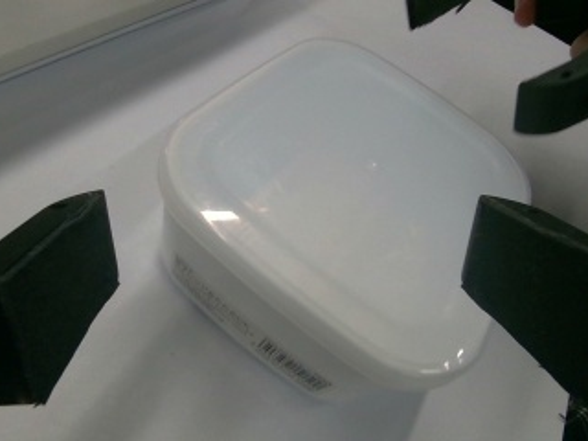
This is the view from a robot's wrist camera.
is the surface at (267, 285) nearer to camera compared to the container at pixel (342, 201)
Yes
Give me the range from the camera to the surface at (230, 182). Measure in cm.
Around 11.8 cm
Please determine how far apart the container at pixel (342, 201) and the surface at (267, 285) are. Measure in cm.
Around 4.0 cm
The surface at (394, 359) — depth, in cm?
Around 10.7 cm
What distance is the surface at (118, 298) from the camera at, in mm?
Around 151 mm
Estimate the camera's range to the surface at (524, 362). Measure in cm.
Around 20.3 cm
